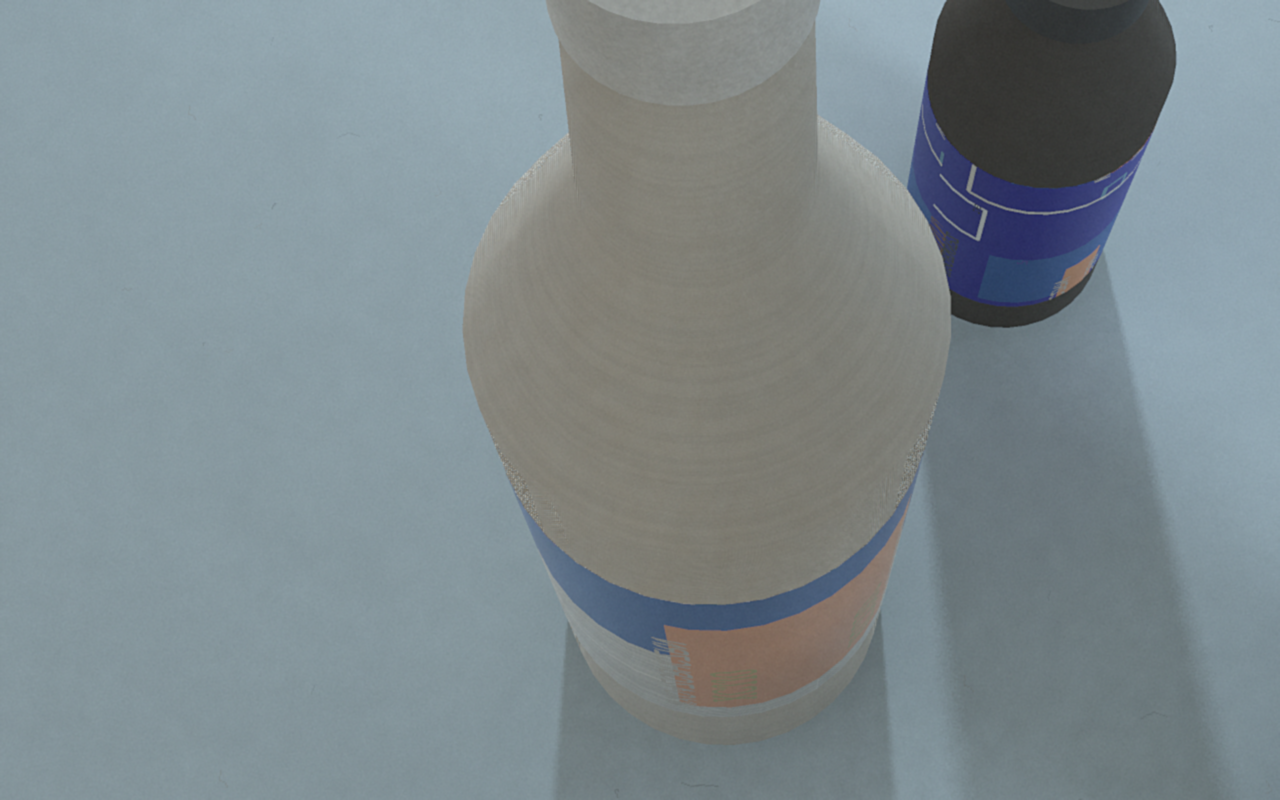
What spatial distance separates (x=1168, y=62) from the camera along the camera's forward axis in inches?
15.93

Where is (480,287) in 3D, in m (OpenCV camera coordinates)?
(-0.024, -0.017, 0.296)

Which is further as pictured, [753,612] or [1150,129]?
[1150,129]

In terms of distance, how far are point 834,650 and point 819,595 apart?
0.07m

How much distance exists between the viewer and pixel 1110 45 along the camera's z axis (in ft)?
1.26

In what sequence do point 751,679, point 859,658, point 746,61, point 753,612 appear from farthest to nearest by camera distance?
point 859,658 > point 751,679 > point 753,612 > point 746,61

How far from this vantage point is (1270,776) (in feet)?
1.50

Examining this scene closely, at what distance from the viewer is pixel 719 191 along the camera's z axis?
0.23 meters

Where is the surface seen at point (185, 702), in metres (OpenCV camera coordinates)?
(-0.111, 0.074, 0.477)

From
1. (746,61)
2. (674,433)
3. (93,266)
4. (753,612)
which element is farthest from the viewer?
(93,266)

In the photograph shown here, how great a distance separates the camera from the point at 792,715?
1.464 ft

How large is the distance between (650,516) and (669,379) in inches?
1.20

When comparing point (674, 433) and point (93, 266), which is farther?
point (93, 266)

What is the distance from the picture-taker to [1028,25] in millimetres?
381

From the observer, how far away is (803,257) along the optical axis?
0.832 feet

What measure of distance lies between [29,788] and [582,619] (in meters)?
0.17

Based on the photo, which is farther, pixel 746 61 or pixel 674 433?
pixel 674 433

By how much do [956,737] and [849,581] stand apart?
0.13m

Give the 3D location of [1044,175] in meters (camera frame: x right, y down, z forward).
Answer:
(0.086, -0.048, 0.412)

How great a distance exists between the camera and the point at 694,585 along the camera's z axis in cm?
31.2

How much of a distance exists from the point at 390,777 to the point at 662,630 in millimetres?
144

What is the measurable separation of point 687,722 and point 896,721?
5.6cm

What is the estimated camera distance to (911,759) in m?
0.46
